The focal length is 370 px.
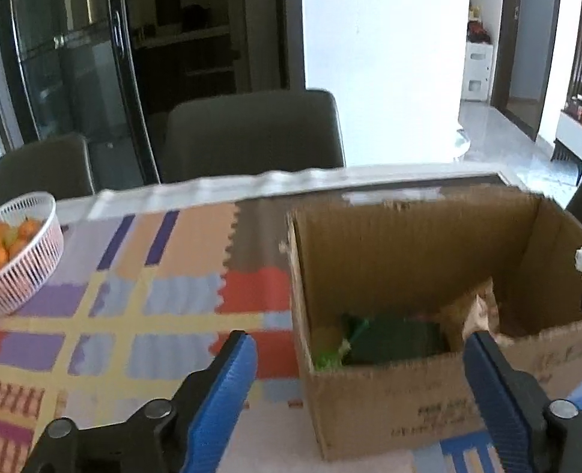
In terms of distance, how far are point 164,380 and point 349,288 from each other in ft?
0.693

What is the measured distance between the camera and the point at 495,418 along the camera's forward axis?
0.078m

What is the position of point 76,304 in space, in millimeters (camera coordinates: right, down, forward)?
(-300, 89, 443)

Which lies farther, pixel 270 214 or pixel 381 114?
pixel 381 114

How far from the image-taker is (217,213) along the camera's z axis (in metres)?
0.575

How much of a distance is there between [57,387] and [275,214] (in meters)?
0.390

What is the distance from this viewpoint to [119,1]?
1156mm

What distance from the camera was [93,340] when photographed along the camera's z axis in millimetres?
392

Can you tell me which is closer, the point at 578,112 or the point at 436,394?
the point at 436,394

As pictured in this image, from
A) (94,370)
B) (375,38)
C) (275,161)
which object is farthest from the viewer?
(375,38)

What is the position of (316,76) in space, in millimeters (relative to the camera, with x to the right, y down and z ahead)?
(77, -578, 1250)

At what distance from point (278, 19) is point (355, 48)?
315 mm

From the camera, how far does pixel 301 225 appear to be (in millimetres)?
287

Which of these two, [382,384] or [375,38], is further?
[375,38]

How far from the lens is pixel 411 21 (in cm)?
109.9

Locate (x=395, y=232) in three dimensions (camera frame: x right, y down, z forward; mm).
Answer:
(85, -4, 293)

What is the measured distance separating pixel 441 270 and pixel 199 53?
3.283m

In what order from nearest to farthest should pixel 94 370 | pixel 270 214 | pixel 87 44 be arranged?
pixel 94 370 → pixel 270 214 → pixel 87 44

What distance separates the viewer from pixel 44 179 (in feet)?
2.362

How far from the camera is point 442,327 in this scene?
13.07 inches

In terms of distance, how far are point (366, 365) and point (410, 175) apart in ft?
1.317

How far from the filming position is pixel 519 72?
107.57 inches

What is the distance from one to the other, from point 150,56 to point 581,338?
3.635 m
